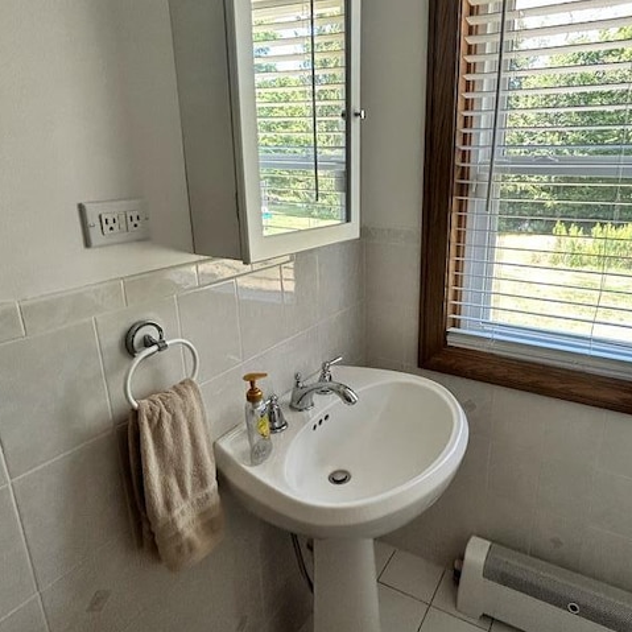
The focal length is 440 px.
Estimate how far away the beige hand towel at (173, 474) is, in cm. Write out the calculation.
Edge pixels: (160, 391), (185, 566)
True size ≈ 33.4 cm
Size in the image = sqrt((185 - 160)^2 + (566 - 391)^2) = 177 px
Depth = focal length * true size / size in the image = 440 * 33.4 / 177 = 83.0 cm
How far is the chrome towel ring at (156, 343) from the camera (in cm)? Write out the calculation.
Edge pixels: (136, 321), (136, 409)
True size ≈ 16.0 cm
Size in the image = 409 - 321 = 88 px
Depth = focal length * true size / size in the image = 440 * 16.0 / 88 = 80.0 cm
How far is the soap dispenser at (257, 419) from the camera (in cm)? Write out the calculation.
Edge pixels: (252, 372), (260, 464)
True size ≈ 20.4 cm
Size in the image = sqrt((260 - 252)^2 + (464 - 372)^2) = 92 px
Depth = focal length * true size / size in the image = 440 * 20.4 / 92 = 97.6 cm
